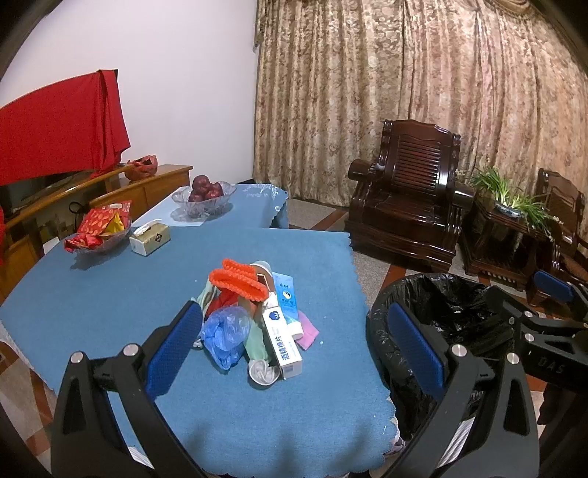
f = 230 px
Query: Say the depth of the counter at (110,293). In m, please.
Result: 0.420 meters
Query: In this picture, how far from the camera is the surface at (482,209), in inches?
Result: 47.6 inches
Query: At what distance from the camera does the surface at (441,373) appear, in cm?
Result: 5.8 centimeters
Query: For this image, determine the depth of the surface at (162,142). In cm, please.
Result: 157.9 centimeters
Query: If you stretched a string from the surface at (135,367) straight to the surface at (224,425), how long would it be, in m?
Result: 0.267 meters
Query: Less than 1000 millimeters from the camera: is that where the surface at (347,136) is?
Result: Nope
